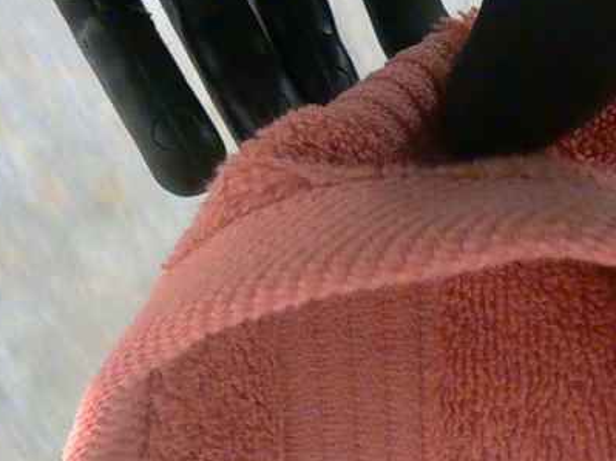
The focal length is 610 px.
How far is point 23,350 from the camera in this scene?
0.68m

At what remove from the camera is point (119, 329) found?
0.69 meters

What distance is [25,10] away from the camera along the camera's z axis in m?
0.66

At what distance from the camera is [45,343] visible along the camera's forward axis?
0.68 metres

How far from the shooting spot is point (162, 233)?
2.296ft

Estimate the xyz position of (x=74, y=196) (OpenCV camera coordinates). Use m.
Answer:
(-0.255, -0.038, 0.681)

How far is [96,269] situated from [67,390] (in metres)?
0.13

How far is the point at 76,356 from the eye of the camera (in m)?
0.69

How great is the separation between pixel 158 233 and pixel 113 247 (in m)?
0.05

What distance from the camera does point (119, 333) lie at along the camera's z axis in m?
0.69

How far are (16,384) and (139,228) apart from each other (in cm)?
20.7

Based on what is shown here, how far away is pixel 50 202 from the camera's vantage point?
67.7 cm

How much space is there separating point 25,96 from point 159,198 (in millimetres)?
180

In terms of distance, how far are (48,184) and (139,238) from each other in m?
0.11

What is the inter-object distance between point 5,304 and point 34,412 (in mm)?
120

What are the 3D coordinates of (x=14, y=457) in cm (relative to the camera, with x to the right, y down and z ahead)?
(-31.0, 23.9, 68.1)

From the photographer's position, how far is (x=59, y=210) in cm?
67.9

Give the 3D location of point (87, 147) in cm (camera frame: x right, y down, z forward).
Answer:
(-24.3, -9.3, 68.1)
